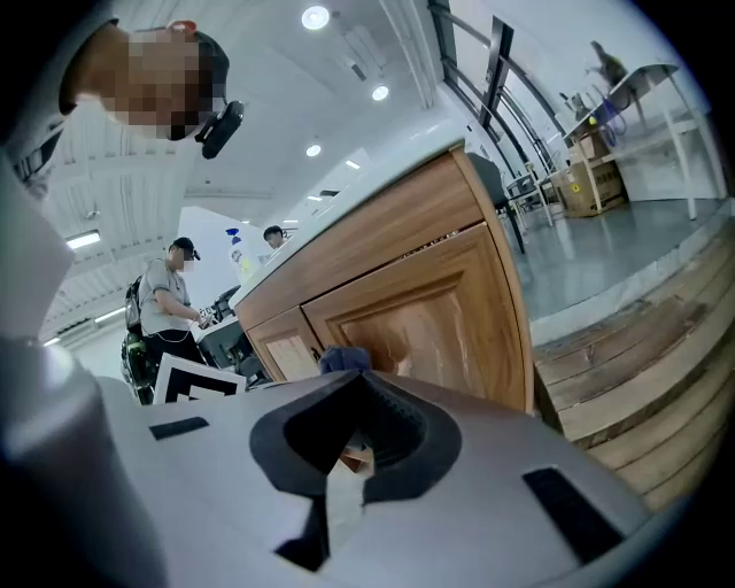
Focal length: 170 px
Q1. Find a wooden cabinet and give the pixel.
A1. x=379, y=247

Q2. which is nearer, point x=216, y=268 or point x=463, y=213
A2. point x=463, y=213

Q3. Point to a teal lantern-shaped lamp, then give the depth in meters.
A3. I'd need a view that shows the teal lantern-shaped lamp, and this one doesn't.

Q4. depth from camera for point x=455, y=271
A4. 0.159 m

